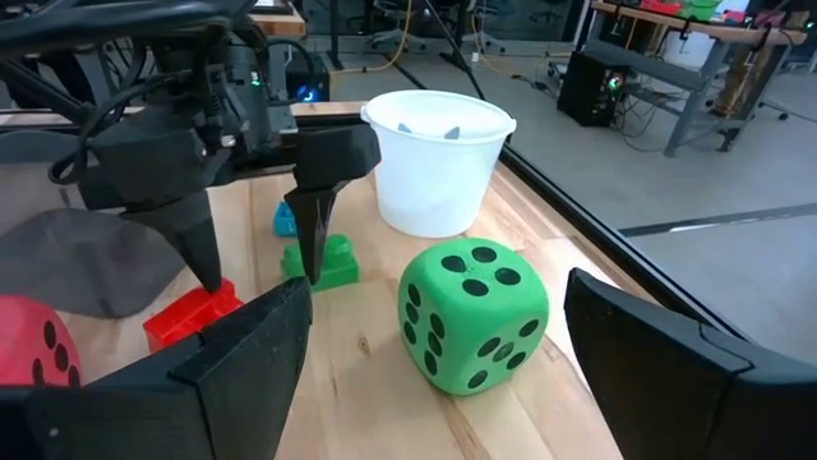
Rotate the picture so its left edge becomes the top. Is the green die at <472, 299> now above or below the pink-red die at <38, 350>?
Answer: below
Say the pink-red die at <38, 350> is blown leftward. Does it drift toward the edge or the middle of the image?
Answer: the edge
